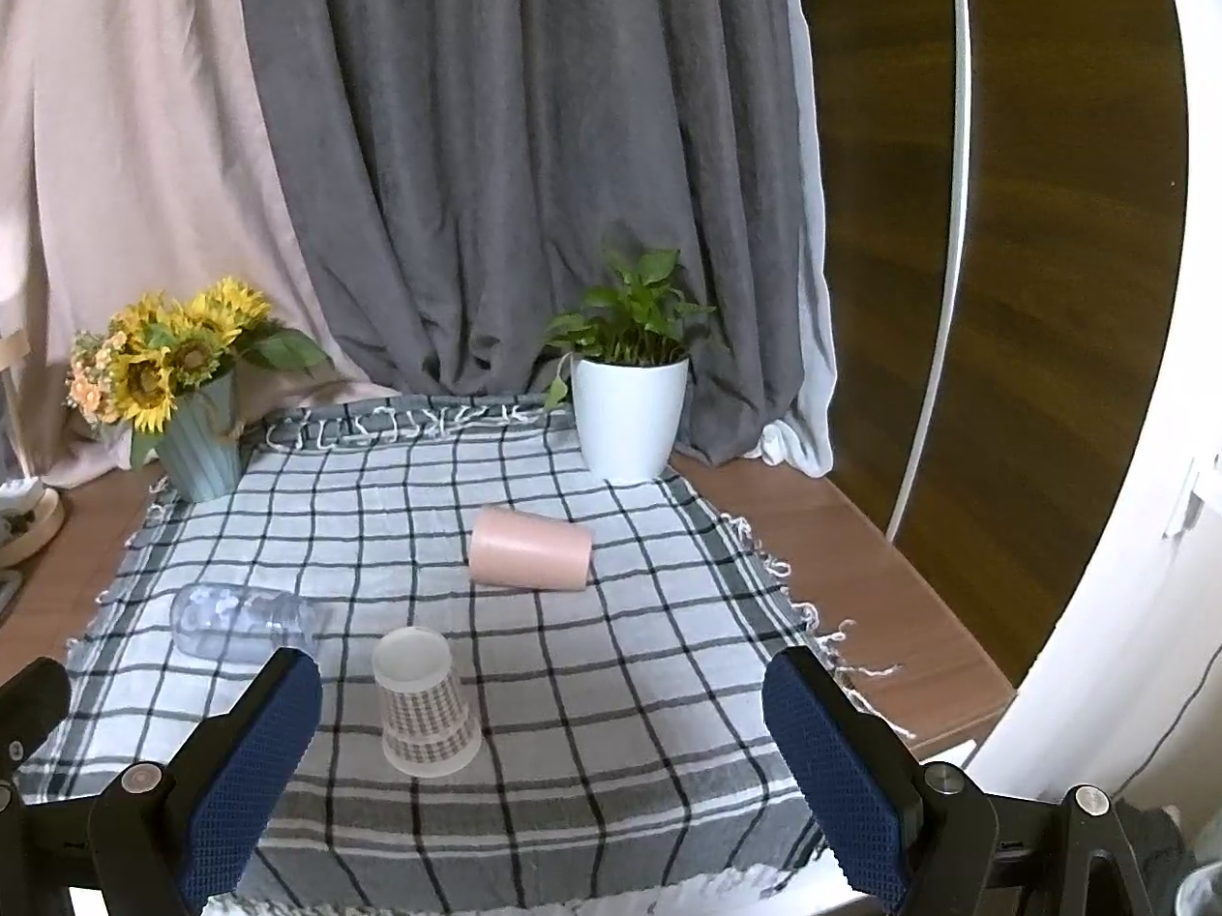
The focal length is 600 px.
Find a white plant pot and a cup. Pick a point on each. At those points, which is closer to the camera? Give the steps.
White plant pot: pixel (626, 406), depth ≈ 66.2 cm
Cup: pixel (432, 734), depth ≈ 36.7 cm
Compare the depths: 36.7 < 66.2
Closer: cup
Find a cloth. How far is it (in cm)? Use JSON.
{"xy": [626, 764], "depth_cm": 38.7}
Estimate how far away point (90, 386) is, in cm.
51.7
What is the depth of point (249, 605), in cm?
44.3
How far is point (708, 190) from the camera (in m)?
0.618
